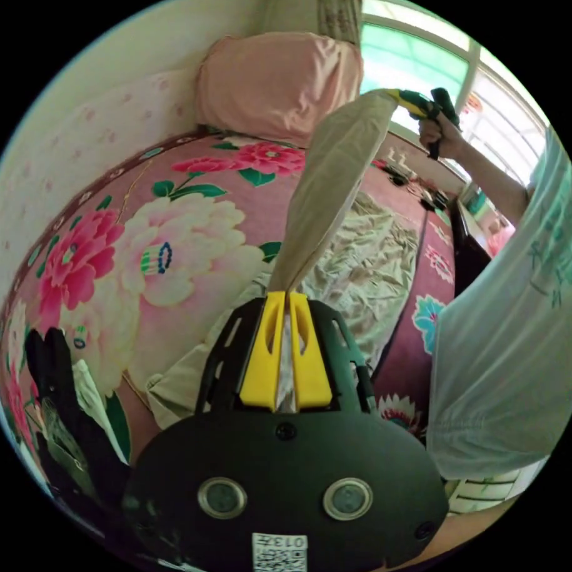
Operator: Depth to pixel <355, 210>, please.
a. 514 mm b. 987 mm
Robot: a
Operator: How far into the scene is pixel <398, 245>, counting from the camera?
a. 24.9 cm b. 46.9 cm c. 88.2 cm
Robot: b
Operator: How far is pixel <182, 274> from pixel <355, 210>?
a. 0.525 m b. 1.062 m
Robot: a
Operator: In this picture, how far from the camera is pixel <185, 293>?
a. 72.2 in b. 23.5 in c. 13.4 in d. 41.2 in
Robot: c
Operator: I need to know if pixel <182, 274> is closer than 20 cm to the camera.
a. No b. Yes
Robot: a
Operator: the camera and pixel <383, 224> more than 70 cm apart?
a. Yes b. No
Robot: b
